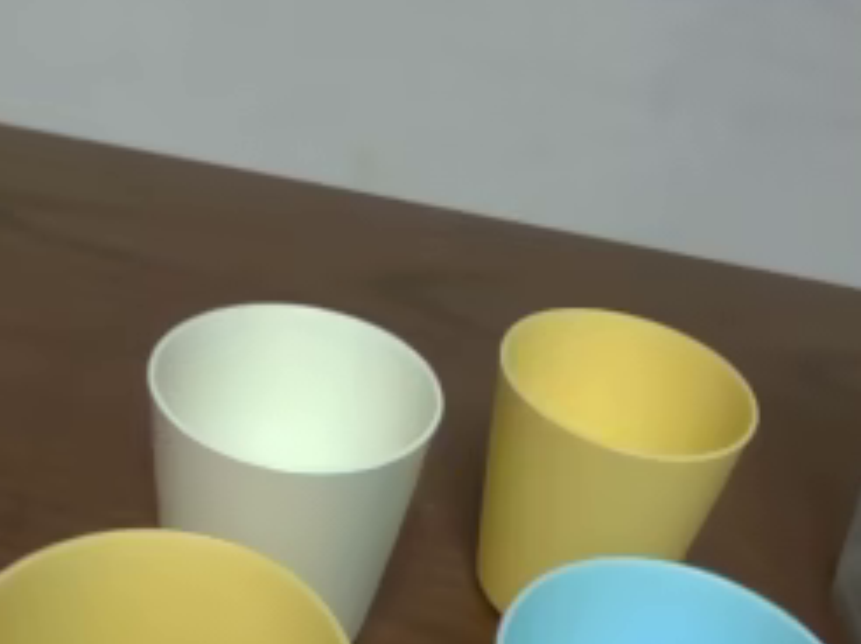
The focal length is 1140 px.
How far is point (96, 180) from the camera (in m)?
0.583
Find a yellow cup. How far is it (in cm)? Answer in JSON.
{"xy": [628, 407], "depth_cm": 36.5}
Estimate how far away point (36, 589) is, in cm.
22.8
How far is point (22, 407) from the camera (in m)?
0.411
